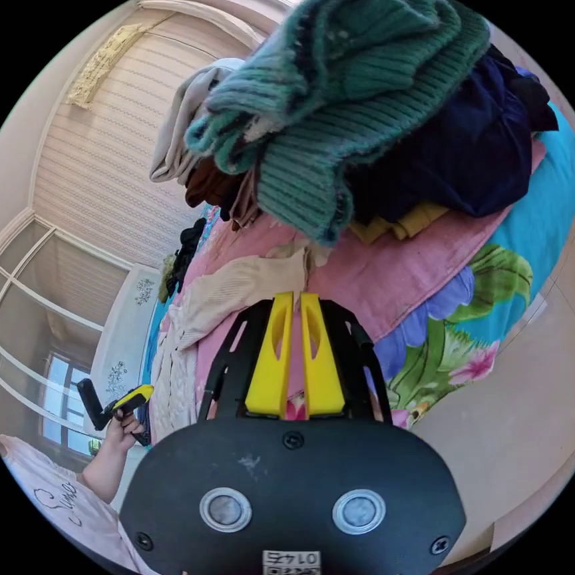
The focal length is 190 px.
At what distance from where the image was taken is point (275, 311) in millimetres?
101

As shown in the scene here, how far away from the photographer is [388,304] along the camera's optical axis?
0.145 m

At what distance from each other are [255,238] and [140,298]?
6.467 feet

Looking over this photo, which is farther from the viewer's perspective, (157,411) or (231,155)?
(157,411)

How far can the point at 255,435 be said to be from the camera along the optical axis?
0.043m

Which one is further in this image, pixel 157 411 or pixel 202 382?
pixel 157 411

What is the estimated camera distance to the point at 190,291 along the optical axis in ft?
2.163

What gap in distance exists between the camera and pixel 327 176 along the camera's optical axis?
0.089m

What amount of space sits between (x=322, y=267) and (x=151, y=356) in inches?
65.75

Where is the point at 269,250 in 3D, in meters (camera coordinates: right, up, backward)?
(-0.032, 0.065, -0.325)

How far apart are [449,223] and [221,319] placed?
0.378 metres

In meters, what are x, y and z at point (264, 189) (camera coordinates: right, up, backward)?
(-0.021, 0.088, -0.155)

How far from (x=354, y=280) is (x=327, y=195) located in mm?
99

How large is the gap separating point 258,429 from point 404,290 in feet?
0.477

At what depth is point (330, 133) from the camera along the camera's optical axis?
0.093 meters

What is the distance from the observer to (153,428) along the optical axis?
23.69 inches

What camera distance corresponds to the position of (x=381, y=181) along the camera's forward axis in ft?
0.370

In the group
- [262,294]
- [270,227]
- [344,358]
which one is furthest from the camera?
[270,227]

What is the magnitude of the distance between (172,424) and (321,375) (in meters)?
0.613

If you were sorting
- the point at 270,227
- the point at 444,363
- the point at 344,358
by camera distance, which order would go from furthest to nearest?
the point at 270,227, the point at 444,363, the point at 344,358

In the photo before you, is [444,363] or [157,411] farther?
[157,411]

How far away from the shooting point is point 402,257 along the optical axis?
0.467 feet

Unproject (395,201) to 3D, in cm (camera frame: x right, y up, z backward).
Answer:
(8.2, 6.6, -12.1)
